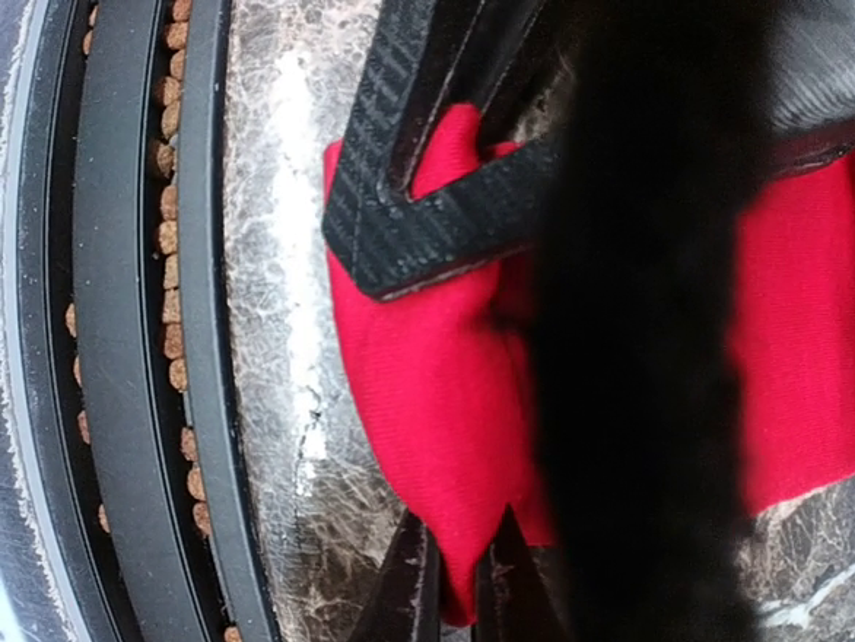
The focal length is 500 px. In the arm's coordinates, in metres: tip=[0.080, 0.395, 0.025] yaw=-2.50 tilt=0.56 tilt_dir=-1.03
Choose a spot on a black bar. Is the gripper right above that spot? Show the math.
Black bar: at (47, 174)
Going straight down, the gripper lands at: (459, 529)
Offset right in the image ~ -0.098 m
Offset up in the image ~ 0.073 m
Image right, in the arm's axes = (cos(yaw), sin(yaw)) = (cos(-2.50), sin(-2.50)) = (-0.801, -0.598)
Image up, in the arm's axes = (-sin(yaw), cos(yaw)) = (0.598, -0.801)
Move = offset right * image right + offset up * image up = -0.098 * (-0.801, -0.598) + 0.073 * (0.598, -0.801) = (0.122, 0.000) m
Goal = tip + move = (0.080, 0.395) + (0.122, 0.000) = (0.202, 0.395) m
Length of the move = sqrt(0.122**2 + 0.000**2) = 0.122 m
Lined up (within 0.02 m)? 0.122 >= 0.02, so no
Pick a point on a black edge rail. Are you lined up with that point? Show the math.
Black edge rail: at (132, 401)
Going straight down, the gripper lands at: (459, 529)
Offset right in the image ~ -0.069 m
Offset up in the image ~ 0.019 m
Image right, in the arm's axes = (cos(yaw), sin(yaw)) = (cos(-2.50), sin(-2.50)) = (-0.801, -0.598)
Image up, in the arm's axes = (-sin(yaw), cos(yaw)) = (0.598, -0.801)
Move = offset right * image right + offset up * image up = -0.069 * (-0.801, -0.598) + 0.019 * (0.598, -0.801) = (0.067, 0.026) m
Goal = tip + move = (0.080, 0.395) + (0.067, 0.026) = (0.147, 0.421) m
Length of the move = sqrt(0.067**2 + 0.026**2) = 0.072 m
Lined up (within 0.02 m)? 0.072 >= 0.02, so no
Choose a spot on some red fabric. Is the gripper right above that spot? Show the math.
Red fabric: at (838, 240)
Going straight down, the gripper lands at: (459, 529)
Offset right in the image ~ 0.086 m
Offset up in the image ~ 0.055 m
Image right, in the arm's axes = (cos(yaw), sin(yaw)) = (cos(-2.50), sin(-2.50)) = (-0.801, -0.598)
Image up, in the arm's axes = (-sin(yaw), cos(yaw)) = (0.598, -0.801)
Move = offset right * image right + offset up * image up = 0.086 * (-0.801, -0.598) + 0.055 * (0.598, -0.801) = (-0.036, -0.095) m
Goal = tip + move = (0.080, 0.395) + (-0.036, -0.095) = (0.044, 0.300) m
Length of the move = sqrt((-0.036)**2 + (-0.095)**2) = 0.102 m
Lined up (within 0.02 m)? 0.102 >= 0.02, so no
